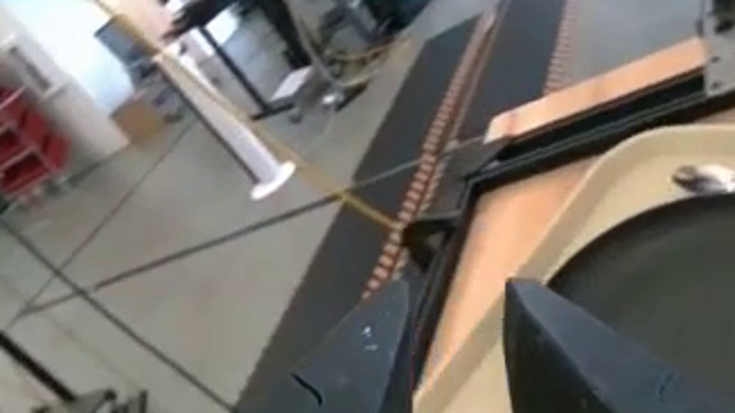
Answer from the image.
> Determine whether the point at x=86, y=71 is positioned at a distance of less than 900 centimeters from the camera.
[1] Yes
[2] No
[1]
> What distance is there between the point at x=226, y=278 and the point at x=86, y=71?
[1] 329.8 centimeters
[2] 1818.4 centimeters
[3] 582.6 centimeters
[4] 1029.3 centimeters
[1]
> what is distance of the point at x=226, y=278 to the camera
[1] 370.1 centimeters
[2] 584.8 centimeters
[1]
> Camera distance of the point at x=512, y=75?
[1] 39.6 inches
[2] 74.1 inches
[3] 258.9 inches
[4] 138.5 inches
[4]
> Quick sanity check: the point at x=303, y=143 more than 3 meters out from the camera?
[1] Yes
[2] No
[1]
